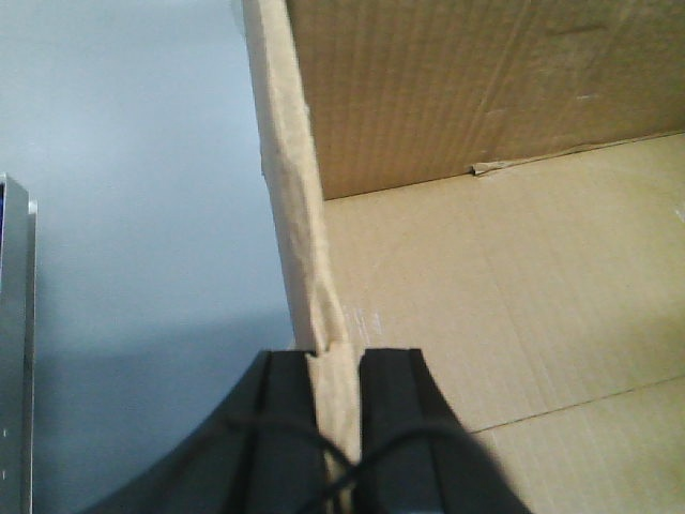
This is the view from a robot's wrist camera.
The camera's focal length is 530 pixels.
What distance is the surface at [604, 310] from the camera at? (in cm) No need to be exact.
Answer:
31 cm.
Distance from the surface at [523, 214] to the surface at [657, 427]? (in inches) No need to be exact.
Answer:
5 in.
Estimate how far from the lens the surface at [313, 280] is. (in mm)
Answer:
100 mm.
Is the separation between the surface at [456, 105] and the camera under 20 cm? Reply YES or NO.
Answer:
NO.
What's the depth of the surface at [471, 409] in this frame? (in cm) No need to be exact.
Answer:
28 cm.
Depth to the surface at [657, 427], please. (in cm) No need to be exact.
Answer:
28 cm.
